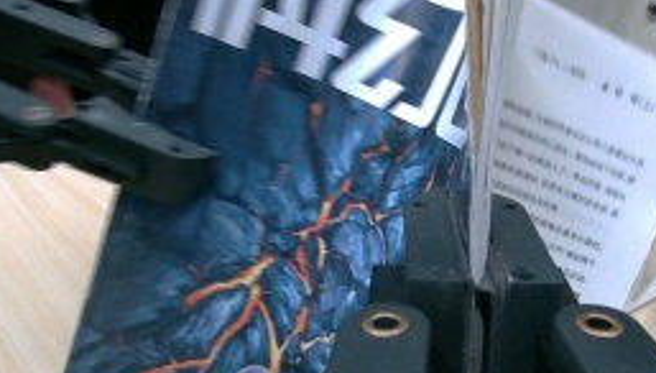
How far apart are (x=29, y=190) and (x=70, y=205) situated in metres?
0.043

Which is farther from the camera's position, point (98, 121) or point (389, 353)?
point (98, 121)

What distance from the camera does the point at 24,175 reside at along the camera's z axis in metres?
0.469

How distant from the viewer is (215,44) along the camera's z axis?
0.563 feet

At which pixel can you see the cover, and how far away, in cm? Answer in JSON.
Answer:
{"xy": [292, 185], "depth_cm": 17.5}

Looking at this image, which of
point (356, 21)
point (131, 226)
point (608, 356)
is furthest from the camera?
point (131, 226)

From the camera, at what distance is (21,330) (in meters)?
0.338

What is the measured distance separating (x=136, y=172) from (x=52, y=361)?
20.0cm

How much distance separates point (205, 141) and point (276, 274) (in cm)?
4.7

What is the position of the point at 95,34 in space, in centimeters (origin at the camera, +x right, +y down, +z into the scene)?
(-7.4, -4.9, 19.2)

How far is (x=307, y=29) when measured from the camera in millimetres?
167

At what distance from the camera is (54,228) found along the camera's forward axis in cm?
41.2

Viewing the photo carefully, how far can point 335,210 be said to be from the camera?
0.174 meters

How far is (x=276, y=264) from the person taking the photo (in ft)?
0.588

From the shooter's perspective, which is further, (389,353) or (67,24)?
(67,24)

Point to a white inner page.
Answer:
(596,136)

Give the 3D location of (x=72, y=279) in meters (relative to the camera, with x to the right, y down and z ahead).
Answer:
(-0.156, 0.058, 0.368)

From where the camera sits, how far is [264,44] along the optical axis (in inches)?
6.67
